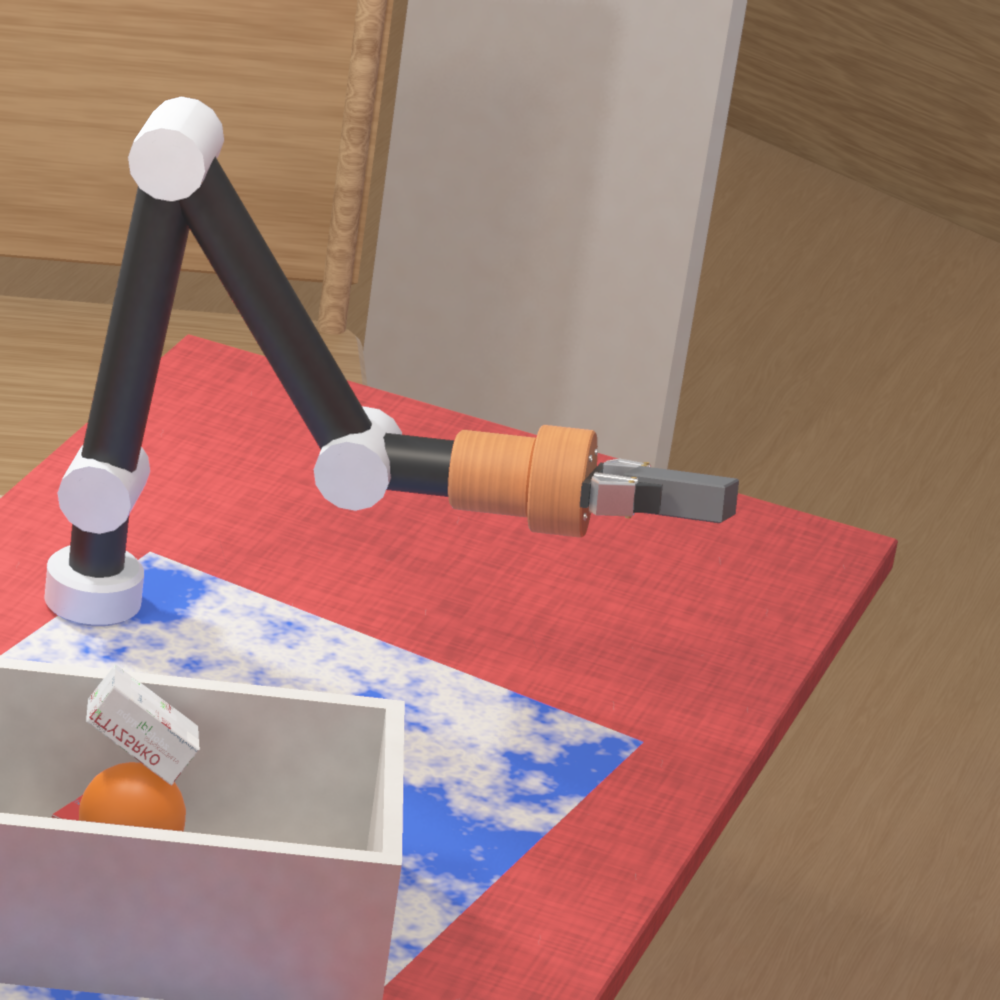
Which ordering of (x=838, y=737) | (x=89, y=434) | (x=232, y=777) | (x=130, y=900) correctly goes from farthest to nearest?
1. (x=838, y=737)
2. (x=89, y=434)
3. (x=232, y=777)
4. (x=130, y=900)

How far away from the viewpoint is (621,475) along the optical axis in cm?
290.2

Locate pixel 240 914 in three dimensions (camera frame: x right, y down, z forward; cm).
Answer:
(-16.4, 26.1, 253.5)

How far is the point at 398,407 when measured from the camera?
3.347 metres

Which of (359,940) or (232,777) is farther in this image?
(232,777)

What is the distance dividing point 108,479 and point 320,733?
321 mm

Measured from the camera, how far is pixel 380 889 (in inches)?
99.49

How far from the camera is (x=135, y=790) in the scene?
258.1 centimetres

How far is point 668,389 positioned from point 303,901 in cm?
204.9

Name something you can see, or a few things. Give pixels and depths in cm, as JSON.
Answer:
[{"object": "box", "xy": [143, 724], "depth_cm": 257.6}]

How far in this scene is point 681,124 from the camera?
4.378m

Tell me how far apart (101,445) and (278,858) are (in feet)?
1.628

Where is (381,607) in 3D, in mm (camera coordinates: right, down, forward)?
(-90, 81, 3047)

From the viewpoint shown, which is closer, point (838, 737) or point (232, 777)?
point (232, 777)

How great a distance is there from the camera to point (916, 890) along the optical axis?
4050mm

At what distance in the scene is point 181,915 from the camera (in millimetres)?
2534

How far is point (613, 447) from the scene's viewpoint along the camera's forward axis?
457.0 cm

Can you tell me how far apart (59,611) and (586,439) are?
16.52 inches
